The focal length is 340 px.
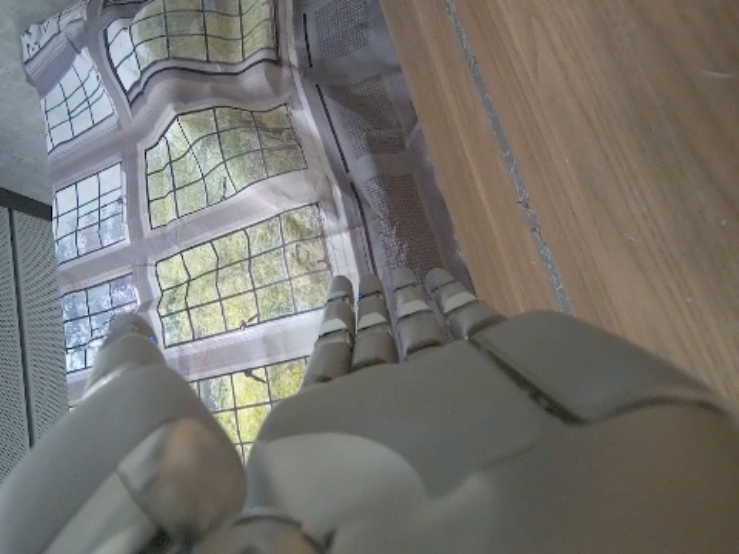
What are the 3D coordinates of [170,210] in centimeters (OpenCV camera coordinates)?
(-39.1, -12.1, 61.9)

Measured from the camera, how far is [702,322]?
204 mm

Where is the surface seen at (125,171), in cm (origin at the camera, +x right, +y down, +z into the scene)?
(-51.9, -20.7, 65.7)

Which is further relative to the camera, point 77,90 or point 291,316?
point 77,90

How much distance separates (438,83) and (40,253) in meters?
1.758

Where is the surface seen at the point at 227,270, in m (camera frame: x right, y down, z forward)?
(-0.255, -0.011, 0.578)

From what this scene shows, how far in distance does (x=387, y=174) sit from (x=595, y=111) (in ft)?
1.281

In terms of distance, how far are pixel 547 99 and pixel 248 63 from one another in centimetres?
60.0

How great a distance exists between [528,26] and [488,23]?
0.065 m

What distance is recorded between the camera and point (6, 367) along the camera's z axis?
1.077m

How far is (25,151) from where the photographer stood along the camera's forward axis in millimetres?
1100

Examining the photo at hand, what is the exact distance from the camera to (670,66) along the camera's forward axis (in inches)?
7.14

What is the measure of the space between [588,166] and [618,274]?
67 millimetres

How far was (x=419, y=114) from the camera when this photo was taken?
24.34 inches

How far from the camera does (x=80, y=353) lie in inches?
24.55

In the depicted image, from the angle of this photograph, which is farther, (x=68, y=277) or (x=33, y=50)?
(x=33, y=50)

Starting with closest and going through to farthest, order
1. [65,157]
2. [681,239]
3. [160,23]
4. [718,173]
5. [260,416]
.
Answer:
[718,173] → [681,239] → [260,416] → [160,23] → [65,157]

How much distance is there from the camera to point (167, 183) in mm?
628

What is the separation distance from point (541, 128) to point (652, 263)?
0.122 m

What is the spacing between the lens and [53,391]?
4.001 feet

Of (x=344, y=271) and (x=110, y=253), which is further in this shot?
(x=110, y=253)

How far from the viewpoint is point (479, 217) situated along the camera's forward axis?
47.5cm

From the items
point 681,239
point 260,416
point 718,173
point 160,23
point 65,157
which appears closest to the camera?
point 718,173
